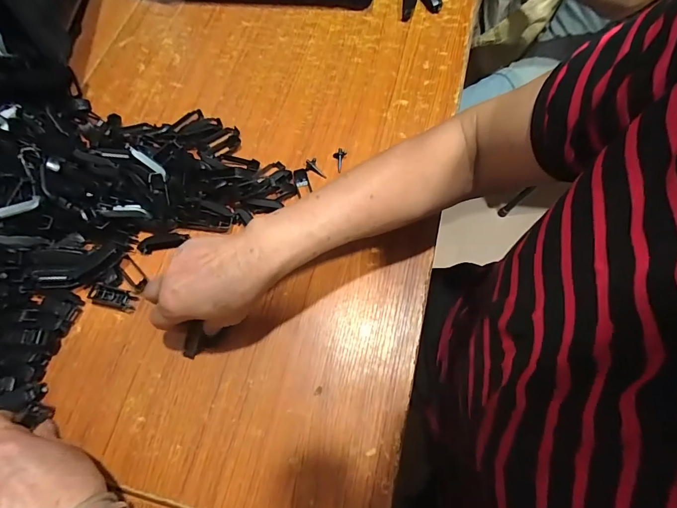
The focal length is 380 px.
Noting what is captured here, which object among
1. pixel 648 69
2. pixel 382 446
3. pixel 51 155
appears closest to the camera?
pixel 648 69

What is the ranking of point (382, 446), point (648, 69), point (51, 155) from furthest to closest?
point (51, 155)
point (382, 446)
point (648, 69)

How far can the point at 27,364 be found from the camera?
1.206 feet

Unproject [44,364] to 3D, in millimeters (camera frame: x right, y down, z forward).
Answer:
(-289, 108, 378)

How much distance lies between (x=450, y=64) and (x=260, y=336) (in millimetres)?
429

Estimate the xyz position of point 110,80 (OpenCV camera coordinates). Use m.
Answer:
(-0.310, -0.236, 0.523)

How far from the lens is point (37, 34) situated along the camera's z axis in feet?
1.357

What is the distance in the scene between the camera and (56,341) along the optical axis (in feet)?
1.278

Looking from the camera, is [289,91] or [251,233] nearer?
[251,233]

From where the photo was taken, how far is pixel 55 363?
0.381 m

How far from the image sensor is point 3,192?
42.2cm

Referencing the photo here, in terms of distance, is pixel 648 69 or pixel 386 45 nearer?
pixel 648 69

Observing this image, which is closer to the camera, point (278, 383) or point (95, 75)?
point (278, 383)

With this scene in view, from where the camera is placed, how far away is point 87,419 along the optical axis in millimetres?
361

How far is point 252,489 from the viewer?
1.112 feet

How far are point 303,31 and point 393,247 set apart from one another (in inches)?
14.04

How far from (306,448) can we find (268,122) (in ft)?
1.244

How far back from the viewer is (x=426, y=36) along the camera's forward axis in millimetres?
537

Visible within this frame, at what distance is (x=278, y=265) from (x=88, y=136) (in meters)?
0.363

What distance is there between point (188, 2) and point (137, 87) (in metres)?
0.175

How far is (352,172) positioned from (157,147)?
259 millimetres

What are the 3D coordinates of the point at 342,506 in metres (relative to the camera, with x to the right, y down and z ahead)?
(0.004, 0.219, 0.333)

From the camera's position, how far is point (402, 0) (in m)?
0.563
